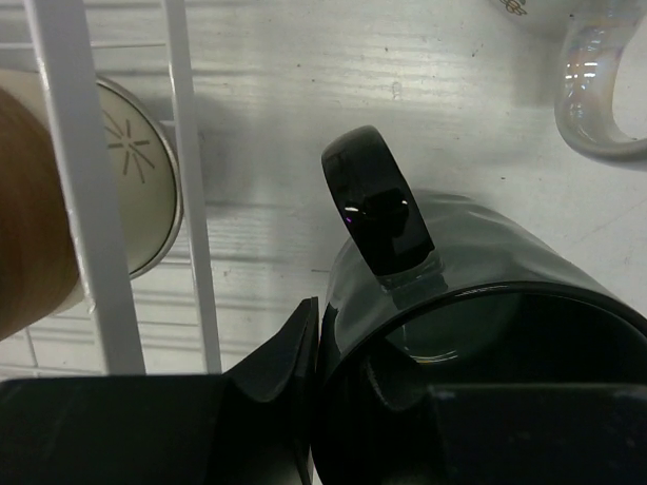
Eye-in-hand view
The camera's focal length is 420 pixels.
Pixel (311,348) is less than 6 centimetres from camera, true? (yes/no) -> no
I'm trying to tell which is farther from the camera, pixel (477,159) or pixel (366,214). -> pixel (477,159)
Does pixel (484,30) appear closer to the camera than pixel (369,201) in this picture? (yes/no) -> no
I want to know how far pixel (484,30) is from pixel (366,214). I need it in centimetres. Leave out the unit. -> 12.4
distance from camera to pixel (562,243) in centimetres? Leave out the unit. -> 18.2
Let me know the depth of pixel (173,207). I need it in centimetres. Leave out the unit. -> 14.6
